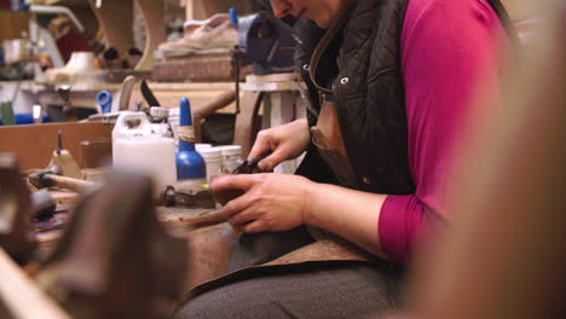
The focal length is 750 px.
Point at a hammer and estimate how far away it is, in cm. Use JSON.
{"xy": [59, 180], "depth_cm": 156.4}
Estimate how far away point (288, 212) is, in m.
1.292
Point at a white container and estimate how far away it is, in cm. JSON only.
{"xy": [144, 149], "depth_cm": 149.9}
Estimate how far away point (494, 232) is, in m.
0.730
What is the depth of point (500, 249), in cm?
73.2
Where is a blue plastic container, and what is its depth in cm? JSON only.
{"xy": [188, 148], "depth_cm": 159.4}
